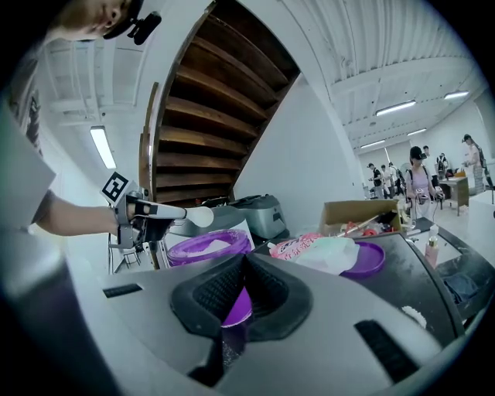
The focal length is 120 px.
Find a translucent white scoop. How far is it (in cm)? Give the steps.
Pixel: (202, 216)
Edge pixels: (199, 206), (199, 227)
Apparent span = 227 − 206 = 21 px
Physical span ≈ 4.7 cm
Distance from the camera = focal length × physical span / apparent span = 120 × 4.7 / 21 = 26.9 cm
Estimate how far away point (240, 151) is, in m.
1.581
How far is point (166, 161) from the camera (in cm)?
105.9
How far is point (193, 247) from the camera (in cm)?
26.2
